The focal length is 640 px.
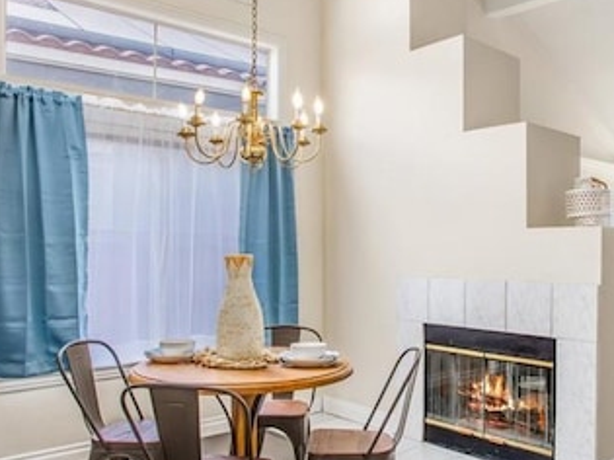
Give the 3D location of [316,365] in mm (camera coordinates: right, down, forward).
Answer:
(49, 579, 2717)

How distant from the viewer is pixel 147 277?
4384 millimetres

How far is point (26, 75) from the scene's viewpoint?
4.04 meters

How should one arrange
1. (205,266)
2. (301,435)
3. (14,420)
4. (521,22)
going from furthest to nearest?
(521,22)
(205,266)
(14,420)
(301,435)

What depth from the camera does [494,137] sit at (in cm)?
384

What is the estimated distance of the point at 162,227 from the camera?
4452 millimetres

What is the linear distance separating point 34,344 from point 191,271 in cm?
108

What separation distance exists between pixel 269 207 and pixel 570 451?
2678 millimetres

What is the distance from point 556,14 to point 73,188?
552cm

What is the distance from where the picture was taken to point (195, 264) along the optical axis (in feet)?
15.0

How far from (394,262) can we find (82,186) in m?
2.08

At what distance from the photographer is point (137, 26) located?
4.45 metres

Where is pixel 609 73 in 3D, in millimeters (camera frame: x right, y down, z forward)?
(3628, -1886, 7356)

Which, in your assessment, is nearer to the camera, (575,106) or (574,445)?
(574,445)

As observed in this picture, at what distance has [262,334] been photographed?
2879 mm

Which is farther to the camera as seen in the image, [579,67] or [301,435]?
[579,67]

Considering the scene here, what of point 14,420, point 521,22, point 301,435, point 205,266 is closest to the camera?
point 301,435

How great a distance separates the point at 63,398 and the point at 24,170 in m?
1.36

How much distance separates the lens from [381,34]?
471cm

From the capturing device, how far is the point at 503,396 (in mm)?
3783

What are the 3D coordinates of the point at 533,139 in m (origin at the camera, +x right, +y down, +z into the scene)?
(1.35, -0.54, 3.68)

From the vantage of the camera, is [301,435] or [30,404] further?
[30,404]

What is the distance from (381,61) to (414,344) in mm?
2062
